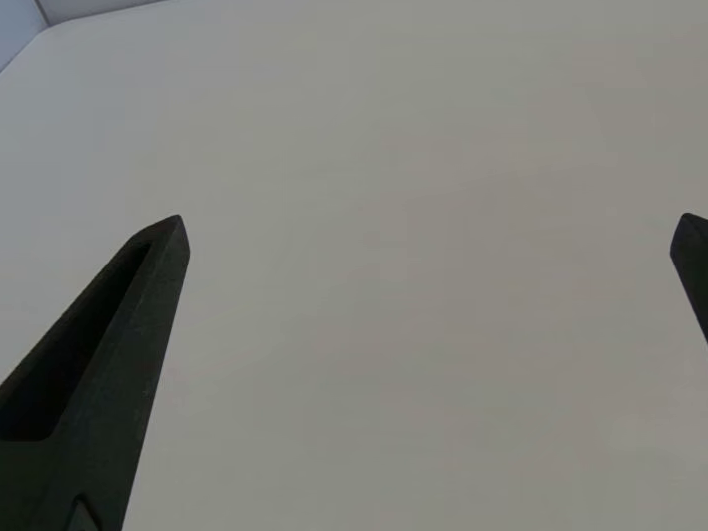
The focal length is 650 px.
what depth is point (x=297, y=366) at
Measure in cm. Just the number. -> 23.5
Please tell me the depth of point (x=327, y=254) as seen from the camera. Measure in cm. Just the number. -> 28.0
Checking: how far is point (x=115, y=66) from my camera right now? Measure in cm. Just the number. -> 50.3
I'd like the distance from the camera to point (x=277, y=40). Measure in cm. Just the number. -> 47.6
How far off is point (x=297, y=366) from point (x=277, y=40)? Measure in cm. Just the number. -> 31.6
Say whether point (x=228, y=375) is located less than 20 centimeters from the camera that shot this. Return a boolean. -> False
